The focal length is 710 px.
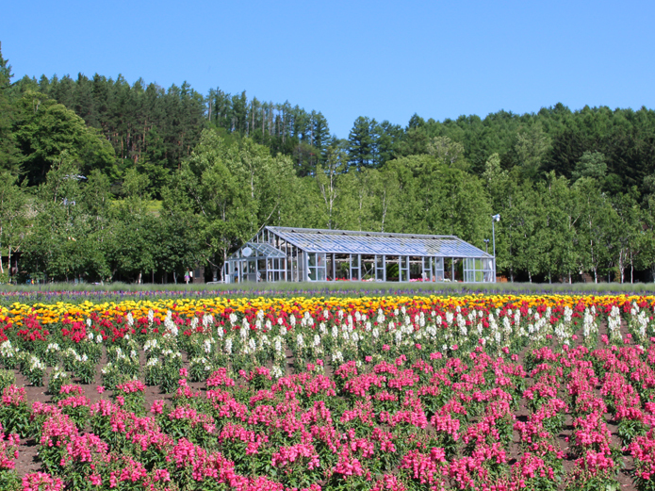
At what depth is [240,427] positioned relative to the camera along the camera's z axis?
23.8 feet

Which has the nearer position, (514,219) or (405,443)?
(405,443)

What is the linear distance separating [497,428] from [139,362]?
22.2 feet

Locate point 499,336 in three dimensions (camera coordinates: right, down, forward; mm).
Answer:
(3351, 1785, 13844)

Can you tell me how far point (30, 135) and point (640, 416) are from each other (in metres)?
81.5

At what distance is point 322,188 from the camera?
5692cm

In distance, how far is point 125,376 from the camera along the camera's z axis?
992cm

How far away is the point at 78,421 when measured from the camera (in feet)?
26.8

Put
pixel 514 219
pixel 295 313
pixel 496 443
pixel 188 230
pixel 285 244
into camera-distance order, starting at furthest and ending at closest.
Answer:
pixel 514 219, pixel 188 230, pixel 285 244, pixel 295 313, pixel 496 443

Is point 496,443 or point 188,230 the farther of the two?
point 188,230

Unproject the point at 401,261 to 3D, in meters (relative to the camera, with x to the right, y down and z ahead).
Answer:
(4.51, 0.97, 43.09)

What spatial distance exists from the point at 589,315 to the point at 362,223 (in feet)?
139

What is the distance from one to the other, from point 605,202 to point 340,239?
32.2 meters

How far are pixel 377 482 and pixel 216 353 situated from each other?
699cm

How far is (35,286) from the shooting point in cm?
2823

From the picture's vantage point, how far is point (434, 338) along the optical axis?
47.5ft

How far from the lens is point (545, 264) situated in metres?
56.1

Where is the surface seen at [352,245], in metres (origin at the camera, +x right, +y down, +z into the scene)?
(1.42, 0.00, 41.13)

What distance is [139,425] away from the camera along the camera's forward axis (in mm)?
7491

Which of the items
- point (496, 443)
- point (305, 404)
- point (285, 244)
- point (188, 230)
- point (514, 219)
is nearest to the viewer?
point (496, 443)

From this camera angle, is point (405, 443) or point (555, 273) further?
point (555, 273)

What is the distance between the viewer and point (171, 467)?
658 cm

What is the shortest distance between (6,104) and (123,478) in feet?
257
